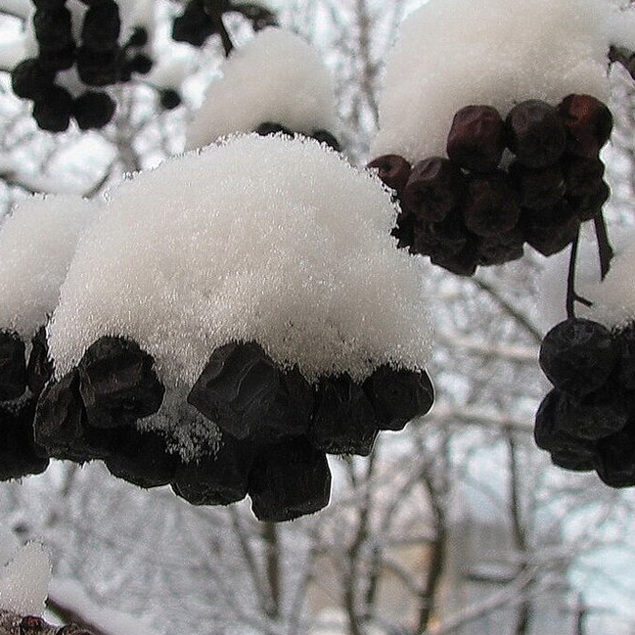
What distance separates the snow-covered berry cluster at (502, 182) from the camera in inches? No need to be exact. Write numbers in words. -> five inches
Has the chokeberry cluster at (131, 391) got more than 5 inches of space between it and the camera? (yes/no) -> no
What's the camera depth reading for the snow cap on branch at (248, 266) in inches? No need to be exact. Write numbers in words. -> four inches
how about the dark berry at (251, 394), is it farther than 7 inches from the camera
(yes/no) -> no
How far away from the viewer does the spot at pixel (403, 330) sit in inches? No need to be exact. Write numbers in words. -> four inches
Please determine whether the spot at pixel (320, 463) is closer to the camera than the spot at pixel (244, 90). (yes/no) -> yes
From this vantage point, how far off is the spot at pixel (480, 166) in inches? No need to be exact. Write numbers in words. -> five inches
Estimate how far the snow-covered berry cluster at (502, 182) lies from the dark berry at (251, 394) in the physical scene. Measure in inches. No need to be exact. Write numbers in words. -> two inches
